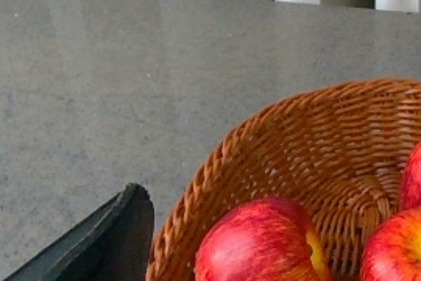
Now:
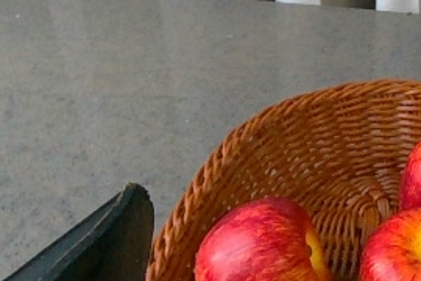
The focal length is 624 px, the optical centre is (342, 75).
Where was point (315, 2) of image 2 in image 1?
[315, 1]
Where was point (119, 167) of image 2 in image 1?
[118, 167]
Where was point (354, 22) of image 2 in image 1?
[354, 21]
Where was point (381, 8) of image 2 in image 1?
[380, 7]
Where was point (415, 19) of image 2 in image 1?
[414, 18]
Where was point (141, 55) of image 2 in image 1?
[140, 54]
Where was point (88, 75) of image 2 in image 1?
[87, 74]
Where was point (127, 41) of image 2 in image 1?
[126, 40]
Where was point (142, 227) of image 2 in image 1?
on the gripper
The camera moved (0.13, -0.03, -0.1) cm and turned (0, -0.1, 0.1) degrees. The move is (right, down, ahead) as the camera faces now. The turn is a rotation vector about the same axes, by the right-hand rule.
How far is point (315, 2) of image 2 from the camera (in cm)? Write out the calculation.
Match in image 1: (315, 1)
Lens distortion: small
Without the rotation = (315, 1) rotated by (0, 0.1, -0.1) degrees = (316, 1)
Shift in x = 316 - 315 = 1 px, too small to triangulate
Depth by eye ≈ 72.4 cm
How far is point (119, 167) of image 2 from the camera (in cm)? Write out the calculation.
Match in image 1: (118, 167)
Lens distortion: small
Without the rotation = (118, 167) rotated by (0, 0.1, -0.1) degrees = (119, 167)
Shift in x = 119 - 119 = 0 px, too small to triangulate
Depth by eye ≈ 48.7 cm
